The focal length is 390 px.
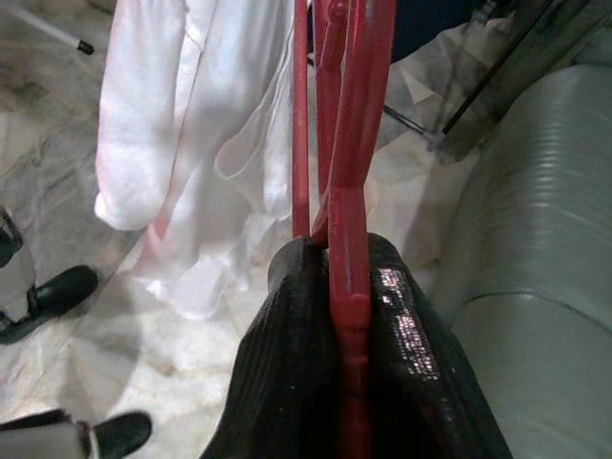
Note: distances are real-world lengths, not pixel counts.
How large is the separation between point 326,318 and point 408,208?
3.299ft

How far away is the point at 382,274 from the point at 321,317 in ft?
0.04

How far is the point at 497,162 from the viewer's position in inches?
32.58

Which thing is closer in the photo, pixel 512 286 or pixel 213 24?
pixel 213 24

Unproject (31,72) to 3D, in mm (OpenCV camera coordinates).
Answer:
(-659, -379, 907)

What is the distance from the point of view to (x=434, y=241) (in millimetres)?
1012

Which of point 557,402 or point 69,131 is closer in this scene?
point 557,402

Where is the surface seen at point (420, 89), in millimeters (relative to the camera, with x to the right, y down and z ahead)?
(358, -450, 1220)

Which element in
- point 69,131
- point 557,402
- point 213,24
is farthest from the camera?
point 69,131

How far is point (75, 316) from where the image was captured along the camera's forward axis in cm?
73.4

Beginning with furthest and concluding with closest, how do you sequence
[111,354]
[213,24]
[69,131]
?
[69,131]
[111,354]
[213,24]

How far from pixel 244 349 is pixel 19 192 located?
3.123ft

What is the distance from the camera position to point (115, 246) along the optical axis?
2.632 feet

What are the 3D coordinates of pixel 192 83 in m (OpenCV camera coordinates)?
(-0.085, -0.108, 0.281)

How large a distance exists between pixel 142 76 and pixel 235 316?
62.4cm

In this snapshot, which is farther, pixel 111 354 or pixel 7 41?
pixel 7 41

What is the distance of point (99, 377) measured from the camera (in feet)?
2.32

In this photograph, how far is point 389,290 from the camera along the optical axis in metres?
0.06

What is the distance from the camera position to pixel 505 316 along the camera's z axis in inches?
21.82

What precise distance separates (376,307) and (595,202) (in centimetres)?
72.9

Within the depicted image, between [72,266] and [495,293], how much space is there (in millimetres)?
779

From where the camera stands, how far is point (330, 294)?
0.06 meters

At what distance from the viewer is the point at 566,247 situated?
581mm
